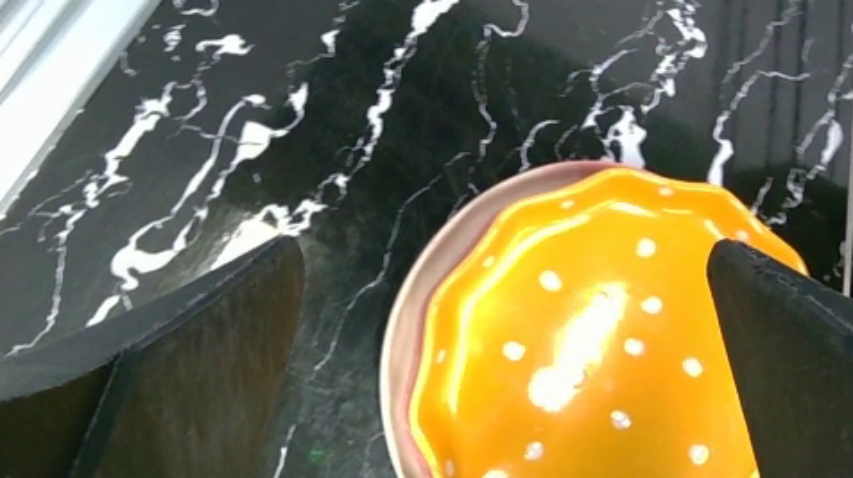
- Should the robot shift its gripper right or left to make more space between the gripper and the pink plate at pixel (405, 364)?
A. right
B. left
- A
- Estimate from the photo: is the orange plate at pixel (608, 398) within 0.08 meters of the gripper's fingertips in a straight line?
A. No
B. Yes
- A
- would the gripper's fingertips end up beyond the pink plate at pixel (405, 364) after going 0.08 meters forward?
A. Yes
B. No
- A
